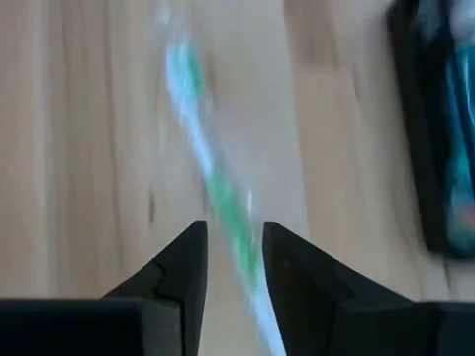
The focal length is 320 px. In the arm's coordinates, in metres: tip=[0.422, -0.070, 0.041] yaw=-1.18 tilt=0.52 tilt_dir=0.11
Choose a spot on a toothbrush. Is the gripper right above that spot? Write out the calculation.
Toothbrush: at (183, 68)
Spot straight below the gripper: (210, 230)
Error right in the image ≈ -0.015 m
Error up in the image ≈ 0.083 m
Image right, in the arm's axes = (cos(yaw), sin(yaw)) = (cos(-1.18), sin(-1.18)) = (0.381, -0.925)
Image up, in the arm's axes = (-sin(yaw), cos(yaw)) = (0.925, 0.381)
Move = error right × image right + error up × image up = -0.015 × (0.381, -0.925) + 0.083 × (0.925, 0.381) = (0.071, 0.045) m
Goal = tip + move = (0.422, -0.070) + (0.071, 0.045) = (0.493, -0.025) m
Length of the move = √(0.071² + 0.045²) = 0.084 m
Lined up (within 0.02 m)? 0.084 ≥ 0.02, so no
